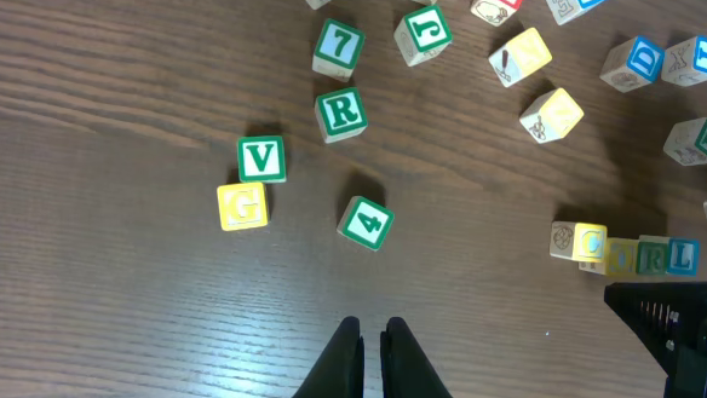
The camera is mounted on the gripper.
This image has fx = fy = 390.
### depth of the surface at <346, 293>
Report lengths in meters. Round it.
0.31 meters

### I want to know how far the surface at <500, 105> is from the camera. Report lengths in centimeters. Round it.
33 centimeters

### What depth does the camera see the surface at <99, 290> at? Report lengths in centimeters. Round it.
28 centimeters

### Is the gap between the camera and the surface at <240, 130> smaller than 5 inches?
No

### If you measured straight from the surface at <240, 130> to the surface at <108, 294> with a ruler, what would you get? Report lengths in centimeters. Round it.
15 centimeters

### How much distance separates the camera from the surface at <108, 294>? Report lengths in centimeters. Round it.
28 centimeters

